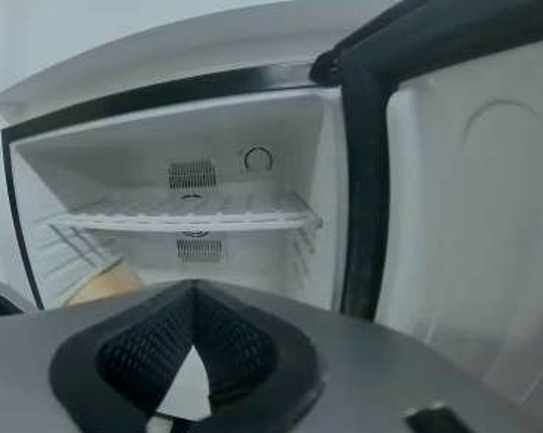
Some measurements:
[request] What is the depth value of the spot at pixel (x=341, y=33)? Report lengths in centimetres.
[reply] Approximately 50.4 centimetres
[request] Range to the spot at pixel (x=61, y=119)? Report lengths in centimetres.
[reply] Approximately 14.7 centimetres
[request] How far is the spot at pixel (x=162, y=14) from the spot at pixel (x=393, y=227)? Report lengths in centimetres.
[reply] Approximately 56.1 centimetres
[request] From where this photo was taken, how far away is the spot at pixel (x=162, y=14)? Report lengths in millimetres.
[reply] Approximately 323 millimetres
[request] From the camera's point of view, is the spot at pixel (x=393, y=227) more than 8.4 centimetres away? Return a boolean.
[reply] True
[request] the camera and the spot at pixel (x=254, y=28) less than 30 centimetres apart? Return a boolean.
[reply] False
